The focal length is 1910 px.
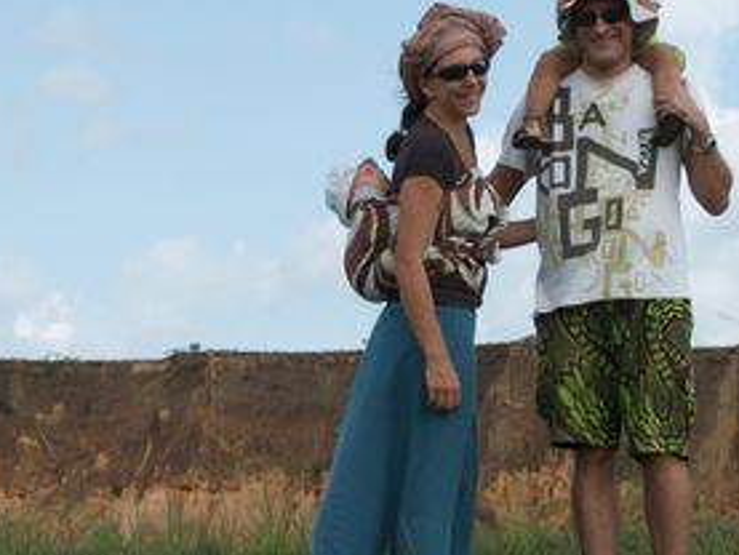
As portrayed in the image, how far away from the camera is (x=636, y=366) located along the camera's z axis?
465 cm

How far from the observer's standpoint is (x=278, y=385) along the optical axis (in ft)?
26.1

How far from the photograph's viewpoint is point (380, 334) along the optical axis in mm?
4648

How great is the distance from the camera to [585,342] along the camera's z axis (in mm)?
4699

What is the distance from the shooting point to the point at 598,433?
4.71m

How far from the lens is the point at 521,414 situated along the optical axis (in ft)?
24.8

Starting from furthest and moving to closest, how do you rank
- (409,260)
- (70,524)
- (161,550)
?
(70,524) > (161,550) > (409,260)

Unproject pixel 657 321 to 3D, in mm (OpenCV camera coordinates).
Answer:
(702, 107, 4631)

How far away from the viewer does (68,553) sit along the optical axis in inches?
230

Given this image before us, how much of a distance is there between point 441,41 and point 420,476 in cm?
105

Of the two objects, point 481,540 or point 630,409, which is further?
point 481,540

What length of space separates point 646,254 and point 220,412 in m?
3.68

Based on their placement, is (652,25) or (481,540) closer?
(652,25)

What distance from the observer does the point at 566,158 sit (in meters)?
4.77

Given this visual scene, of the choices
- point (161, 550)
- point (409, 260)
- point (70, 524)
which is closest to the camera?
point (409, 260)

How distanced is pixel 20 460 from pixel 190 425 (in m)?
0.80

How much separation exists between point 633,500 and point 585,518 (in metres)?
2.42

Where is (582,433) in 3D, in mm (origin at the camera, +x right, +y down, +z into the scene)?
(527, 386, 4707)

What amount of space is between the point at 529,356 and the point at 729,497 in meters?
1.08

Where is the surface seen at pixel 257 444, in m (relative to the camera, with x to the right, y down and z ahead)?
(-0.46, 0.69, 7.92)

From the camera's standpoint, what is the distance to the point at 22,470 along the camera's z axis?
8.27 meters

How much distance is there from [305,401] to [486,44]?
345cm
